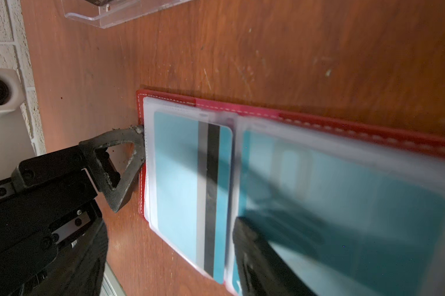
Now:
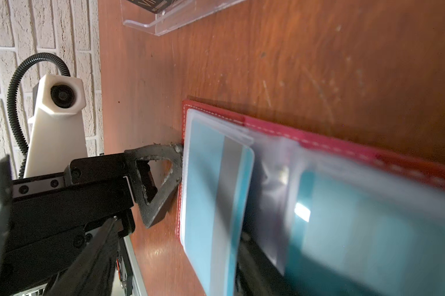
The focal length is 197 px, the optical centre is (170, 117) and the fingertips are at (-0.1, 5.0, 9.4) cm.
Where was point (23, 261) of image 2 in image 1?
out of view
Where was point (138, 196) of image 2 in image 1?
[101, 184]
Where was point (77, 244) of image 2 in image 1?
[44, 246]
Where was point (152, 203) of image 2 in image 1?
[118, 187]
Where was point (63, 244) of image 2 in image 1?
[29, 250]
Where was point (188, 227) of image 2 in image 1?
[158, 202]
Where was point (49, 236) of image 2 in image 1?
[11, 246]
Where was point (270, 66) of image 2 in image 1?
[208, 57]
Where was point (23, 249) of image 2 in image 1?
out of view
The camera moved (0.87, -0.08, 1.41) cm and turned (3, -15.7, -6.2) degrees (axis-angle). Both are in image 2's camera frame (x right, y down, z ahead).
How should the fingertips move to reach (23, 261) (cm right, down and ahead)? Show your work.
Same point in image 1: out of view, so can't triangulate
Depth: about 11.5 cm
Right of the camera: about -8.6 cm
Down from the camera: about 8.0 cm
Offset = (right, down, depth) - fingertips = (-8.6, 8.0, 11.5) - (-0.1, 5.0, 9.4) = (-8.5, 3.0, 2.1) cm
Between the fingers? no
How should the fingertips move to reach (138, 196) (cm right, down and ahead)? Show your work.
Same point in image 1: (101, 184)
Lens distortion: small
Without the rotation = (101, 184) rotated by (-3, 15.7, 6.2) degrees = (150, 187)
Parallax in x = 150 - 138 = 12 px
Pixels from centre = 150 - 170 = -20 px
Depth = (focal length * move right - pixels from centre * move ahead) / parallax = (197 * 0.87 - (-20) * 1.41) / 12 = (171.39 - (-28.2)) / 12 = 199.59 / 12 = 16.6 cm
Right of the camera: about -2.7 cm
Down from the camera: about 6.3 cm
Offset = (right, down, depth) - fingertips = (-2.7, 6.3, 16.6) - (-0.1, 5.0, 9.4) = (-2.6, 1.3, 7.2) cm
Between the fingers? no
